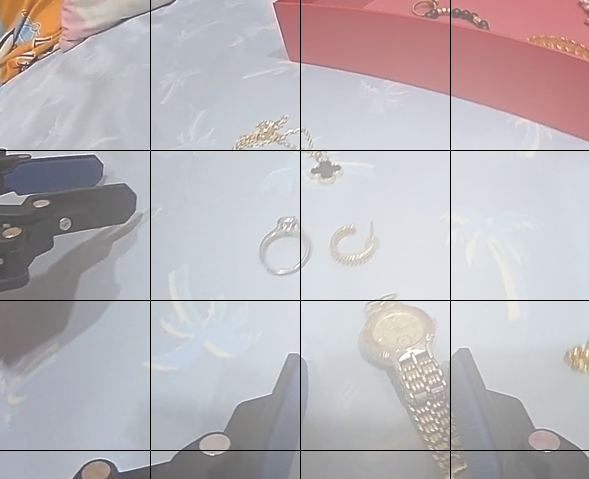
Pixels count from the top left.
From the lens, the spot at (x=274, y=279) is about 156 millimeters away.
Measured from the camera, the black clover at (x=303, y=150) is 206 millimeters away.
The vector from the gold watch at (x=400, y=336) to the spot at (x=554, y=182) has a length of 110 millimeters.
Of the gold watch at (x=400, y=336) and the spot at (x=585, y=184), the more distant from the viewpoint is the spot at (x=585, y=184).
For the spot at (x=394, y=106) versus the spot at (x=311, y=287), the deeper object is the spot at (x=394, y=106).
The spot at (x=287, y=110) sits 236 millimeters from the camera.
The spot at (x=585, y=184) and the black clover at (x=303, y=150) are 140 millimeters apart.
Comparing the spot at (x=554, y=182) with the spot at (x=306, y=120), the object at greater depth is the spot at (x=306, y=120).
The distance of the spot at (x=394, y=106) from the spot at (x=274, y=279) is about 128 millimeters.
